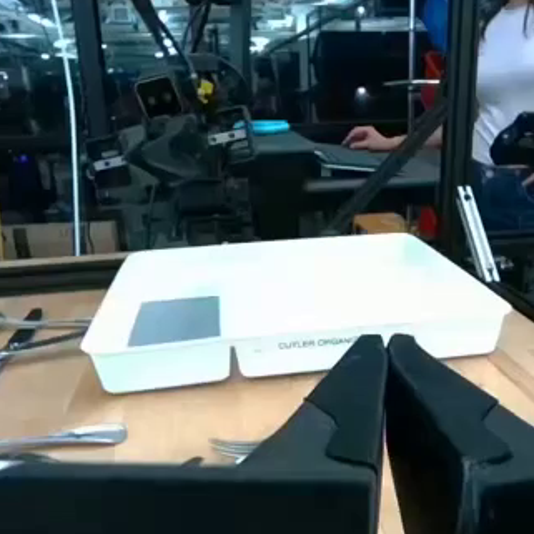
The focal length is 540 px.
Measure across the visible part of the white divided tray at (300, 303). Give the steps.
True size: about 38.9 cm
Edge pixels: (90, 327), (483, 285)
Size in pixels = sqrt((483 - 90)^2 + (327 - 285)^2) = 395 px
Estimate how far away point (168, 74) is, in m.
0.56
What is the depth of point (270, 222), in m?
1.10
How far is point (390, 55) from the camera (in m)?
3.03
